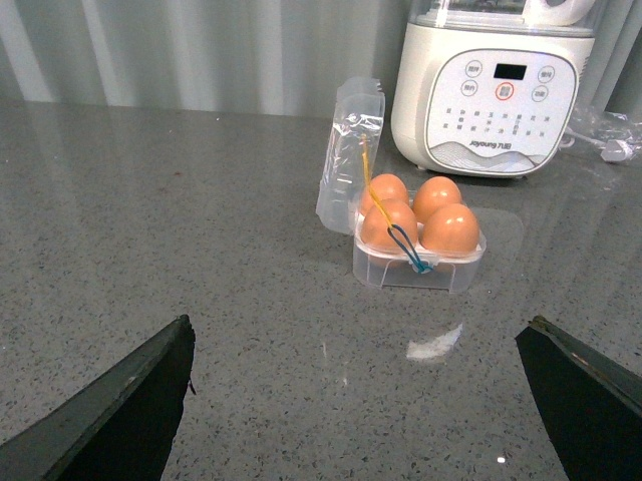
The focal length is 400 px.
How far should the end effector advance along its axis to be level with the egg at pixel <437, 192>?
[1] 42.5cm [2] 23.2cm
2
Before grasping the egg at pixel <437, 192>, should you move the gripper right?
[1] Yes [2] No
1
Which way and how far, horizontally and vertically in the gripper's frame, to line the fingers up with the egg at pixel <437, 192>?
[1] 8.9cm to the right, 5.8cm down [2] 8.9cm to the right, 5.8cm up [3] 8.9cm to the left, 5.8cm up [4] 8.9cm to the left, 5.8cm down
1
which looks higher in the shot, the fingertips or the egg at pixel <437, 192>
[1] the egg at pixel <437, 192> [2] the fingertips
1
